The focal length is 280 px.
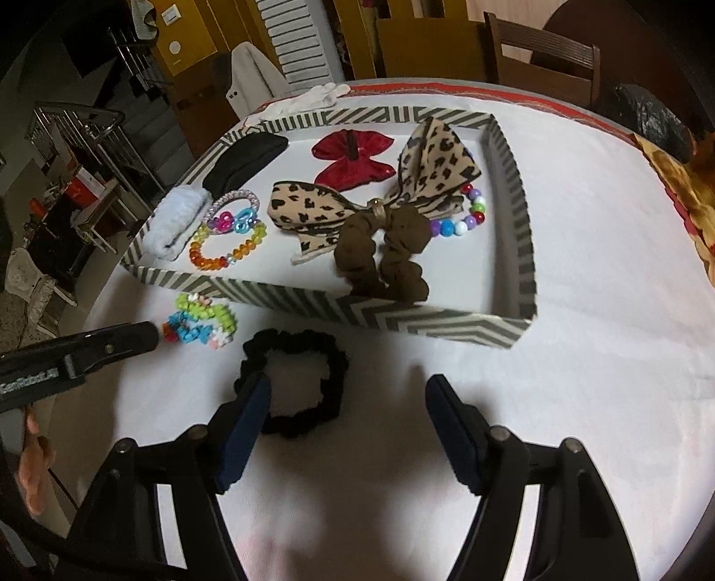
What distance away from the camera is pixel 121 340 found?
0.351 feet

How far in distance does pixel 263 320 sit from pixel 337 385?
0.071 metres

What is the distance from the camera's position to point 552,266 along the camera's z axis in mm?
155

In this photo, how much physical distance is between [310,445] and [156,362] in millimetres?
143

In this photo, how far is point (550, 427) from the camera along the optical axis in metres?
0.105

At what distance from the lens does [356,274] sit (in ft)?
0.521

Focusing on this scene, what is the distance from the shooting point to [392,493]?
0.346ft

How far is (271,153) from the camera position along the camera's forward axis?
276mm

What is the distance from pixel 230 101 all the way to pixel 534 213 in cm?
102.6

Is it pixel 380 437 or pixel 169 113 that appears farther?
pixel 169 113

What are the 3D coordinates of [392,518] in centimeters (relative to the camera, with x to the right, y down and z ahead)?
(1.8, 10.9, 9.8)

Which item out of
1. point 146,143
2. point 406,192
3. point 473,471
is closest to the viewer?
point 473,471

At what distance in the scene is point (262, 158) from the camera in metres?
0.270

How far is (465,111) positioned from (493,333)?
0.736ft

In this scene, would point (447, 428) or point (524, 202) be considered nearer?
point (447, 428)

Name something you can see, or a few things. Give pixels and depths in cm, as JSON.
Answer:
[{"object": "leopard-print bow scrunchie", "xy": [360, 218], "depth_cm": 16.9}, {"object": "black scrunchie", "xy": [294, 380], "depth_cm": 14.5}]

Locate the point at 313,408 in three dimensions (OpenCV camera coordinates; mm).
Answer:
(-21, 58, 125)

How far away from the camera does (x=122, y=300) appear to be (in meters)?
0.221
